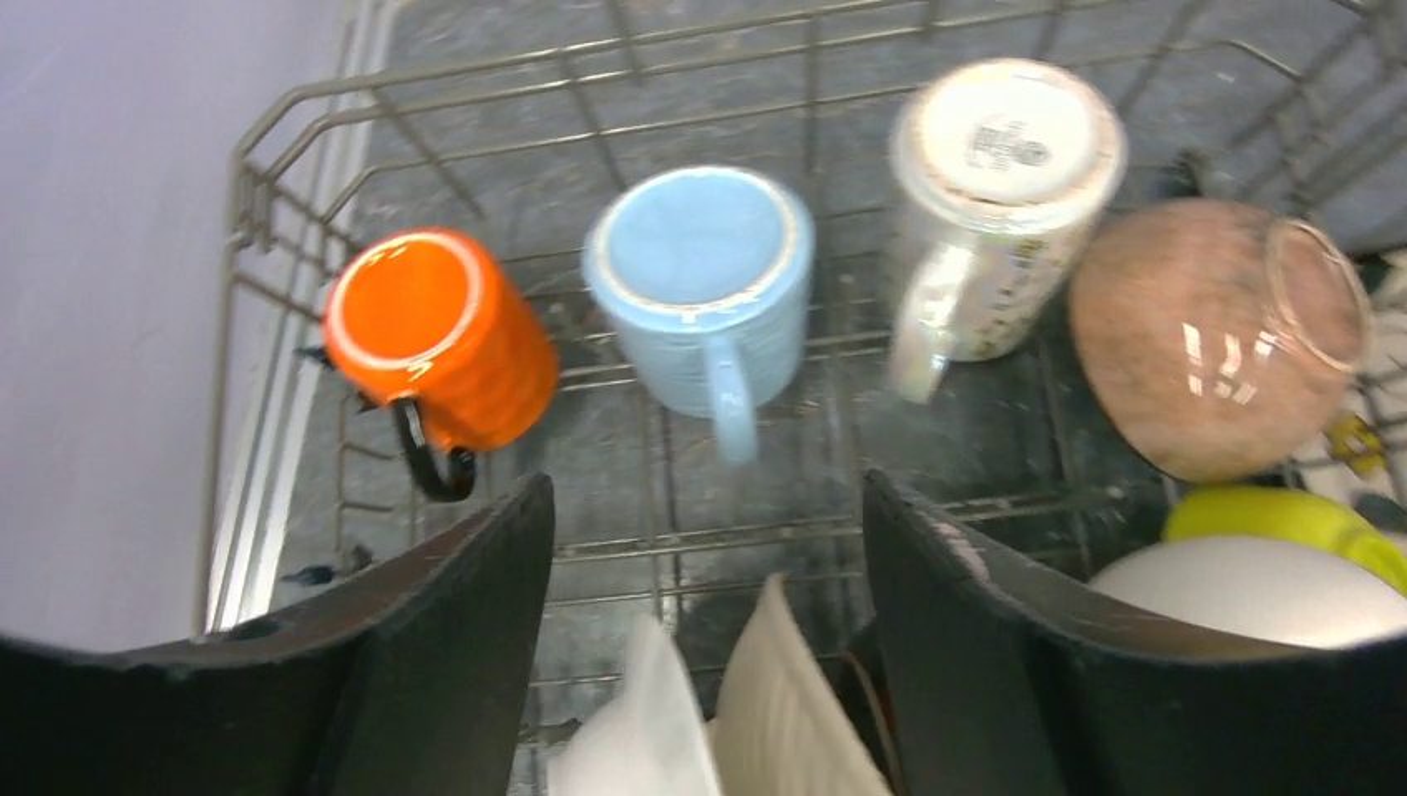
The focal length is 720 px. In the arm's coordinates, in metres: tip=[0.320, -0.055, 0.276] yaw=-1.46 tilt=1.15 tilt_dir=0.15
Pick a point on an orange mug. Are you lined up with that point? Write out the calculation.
Orange mug: pixel (440, 340)
Going straight down, the gripper lands at: (755, 556)
Gap right in the image ≈ -0.129 m
Gap up in the image ≈ 0.087 m
Image right, in the arm's axes = (cos(yaw), sin(yaw)) = (cos(-1.46), sin(-1.46)) = (0.111, -0.994)
Image up, in the arm's axes = (-sin(yaw), cos(yaw)) = (0.994, 0.111)
Move = gap right × image right + gap up × image up = -0.129 × (0.111, -0.994) + 0.087 × (0.994, 0.111) = (0.072, 0.138) m
Goal = tip + move = (0.320, -0.055) + (0.072, 0.138) = (0.392, 0.083) m
Length of the move = √(0.072² + 0.138²) = 0.156 m
Lined up (within 0.02 m)? 0.156 ≥ 0.02, so no
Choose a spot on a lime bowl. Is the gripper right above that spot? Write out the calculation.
Lime bowl: pixel (1278, 516)
Going straight down, the gripper lands at: (755, 556)
Gap right in the image ≈ 0.215 m
Gap up in the image ≈ 0.007 m
Image right, in the arm's axes = (cos(yaw), sin(yaw)) = (cos(-1.46), sin(-1.46)) = (0.111, -0.994)
Image up, in the arm's axes = (-sin(yaw), cos(yaw)) = (0.994, 0.111)
Move = gap right × image right + gap up × image up = 0.215 × (0.111, -0.994) + 0.007 × (0.994, 0.111) = (0.031, -0.213) m
Goal = tip + move = (0.320, -0.055) + (0.031, -0.213) = (0.351, -0.268) m
Length of the move = √(0.031² + (-0.213)²) = 0.215 m
Lined up (within 0.02 m)? 0.215 ≥ 0.02, so no
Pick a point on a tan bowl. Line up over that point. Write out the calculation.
Tan bowl: pixel (1212, 332)
Going straight down, the gripper lands at: (755, 556)
Gap right in the image ≈ 0.182 m
Gap up in the image ≈ 0.074 m
Image right, in the arm's axes = (cos(yaw), sin(yaw)) = (cos(-1.46), sin(-1.46)) = (0.111, -0.994)
Image up, in the arm's axes = (-sin(yaw), cos(yaw)) = (0.994, 0.111)
Move = gap right × image right + gap up × image up = 0.182 × (0.111, -0.994) + 0.074 × (0.994, 0.111) = (0.094, -0.173) m
Goal = tip + move = (0.320, -0.055) + (0.094, -0.173) = (0.414, -0.228) m
Length of the move = √(0.094² + (-0.173)²) = 0.197 m
Lined up before the move (within 0.02 m)? 0.197 ≥ 0.02, so no
